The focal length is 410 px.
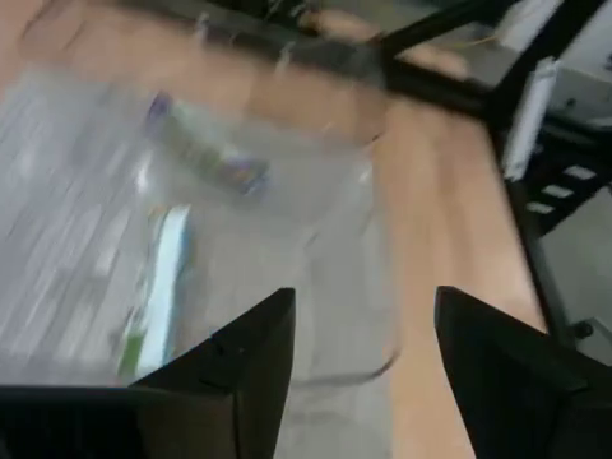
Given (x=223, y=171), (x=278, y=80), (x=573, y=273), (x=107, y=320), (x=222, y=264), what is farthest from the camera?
(x=573, y=273)

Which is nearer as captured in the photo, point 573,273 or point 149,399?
point 149,399

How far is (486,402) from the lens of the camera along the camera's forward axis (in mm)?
76

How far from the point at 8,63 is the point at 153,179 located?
0.195 metres

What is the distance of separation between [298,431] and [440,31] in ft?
1.583

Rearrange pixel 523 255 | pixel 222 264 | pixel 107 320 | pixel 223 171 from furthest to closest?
pixel 523 255, pixel 223 171, pixel 222 264, pixel 107 320

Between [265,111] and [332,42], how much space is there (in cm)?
18.6

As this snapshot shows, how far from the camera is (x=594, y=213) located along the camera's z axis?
7.285ft

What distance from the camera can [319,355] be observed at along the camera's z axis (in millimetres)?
314

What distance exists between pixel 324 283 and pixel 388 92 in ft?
1.126

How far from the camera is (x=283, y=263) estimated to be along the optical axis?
0.354 metres

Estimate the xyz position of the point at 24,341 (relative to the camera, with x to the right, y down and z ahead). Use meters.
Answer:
(-0.181, 0.072, 0.266)

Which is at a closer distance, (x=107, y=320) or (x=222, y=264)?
(x=107, y=320)

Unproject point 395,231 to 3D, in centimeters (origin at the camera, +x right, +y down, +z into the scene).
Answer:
(9.1, 0.2, 41.6)

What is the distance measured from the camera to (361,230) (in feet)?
1.324

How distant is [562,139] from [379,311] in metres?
0.463

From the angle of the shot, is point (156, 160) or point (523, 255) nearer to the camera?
point (156, 160)

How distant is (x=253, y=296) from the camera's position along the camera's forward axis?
12.88 inches

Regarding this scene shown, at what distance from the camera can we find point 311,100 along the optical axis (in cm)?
51.1

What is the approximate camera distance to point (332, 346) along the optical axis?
32.2 cm

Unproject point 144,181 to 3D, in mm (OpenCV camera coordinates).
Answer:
(-139, -41, 358)

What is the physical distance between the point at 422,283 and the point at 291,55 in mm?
353

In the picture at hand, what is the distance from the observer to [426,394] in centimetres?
32.2
